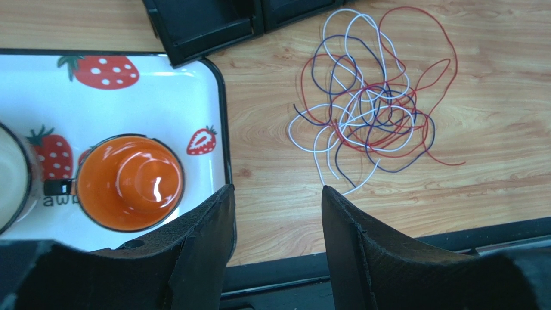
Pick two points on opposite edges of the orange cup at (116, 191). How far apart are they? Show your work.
Actual size ≈ 8.7 cm
Opposite edges: (86, 213), (172, 152)
Size in the image = √((172 - 86)² + (213 - 152)²) = 105 px
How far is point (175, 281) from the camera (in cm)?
6.5
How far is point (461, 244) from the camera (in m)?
0.45
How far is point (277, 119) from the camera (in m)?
0.37
